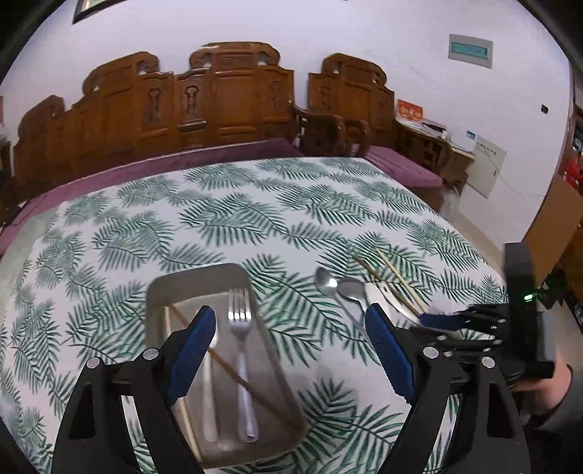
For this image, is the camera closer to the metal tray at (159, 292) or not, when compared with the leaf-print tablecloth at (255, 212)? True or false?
True.
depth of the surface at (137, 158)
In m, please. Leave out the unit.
0.963
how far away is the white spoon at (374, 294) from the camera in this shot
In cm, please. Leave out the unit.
28.6
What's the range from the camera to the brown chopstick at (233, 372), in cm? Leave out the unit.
20.5
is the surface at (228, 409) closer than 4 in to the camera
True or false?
False.
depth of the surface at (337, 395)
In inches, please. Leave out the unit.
7.7
